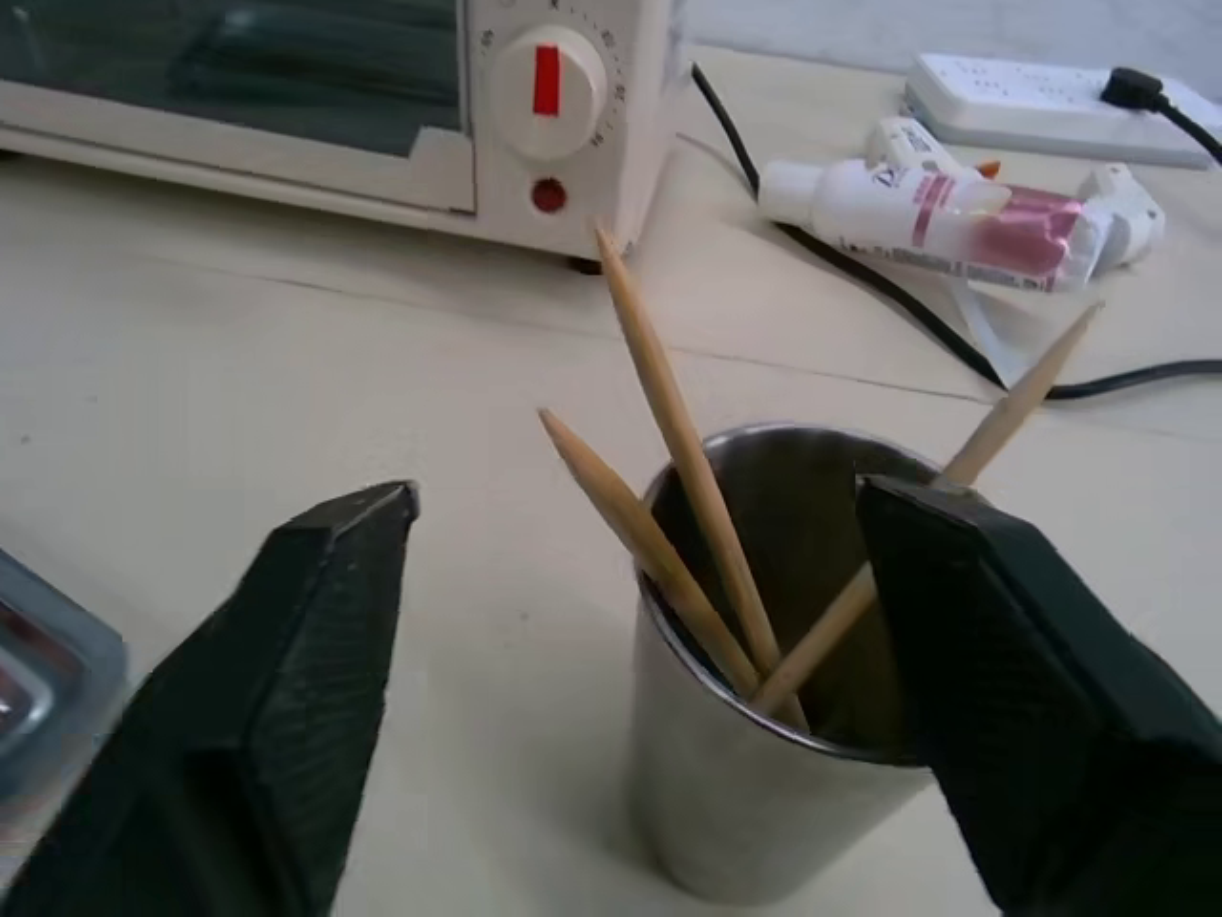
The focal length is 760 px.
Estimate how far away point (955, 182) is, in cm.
30.6
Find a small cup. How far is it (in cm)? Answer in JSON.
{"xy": [749, 803], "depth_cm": 11.5}
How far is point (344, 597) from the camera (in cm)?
7.3
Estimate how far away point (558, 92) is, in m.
0.244
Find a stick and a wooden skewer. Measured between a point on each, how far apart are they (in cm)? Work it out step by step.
Stick: pixel (646, 352), depth ≈ 11.1 cm
Wooden skewer: pixel (613, 497), depth ≈ 11.3 cm
Gap across the image ≈ 2.2 cm
Depth gap = 11.3 - 11.1 = 0.2 cm
Distance = sqrt(gap across the image^2 + depth gap^2) = sqrt(2.2^2 + 0.2^2) = 2.2 cm
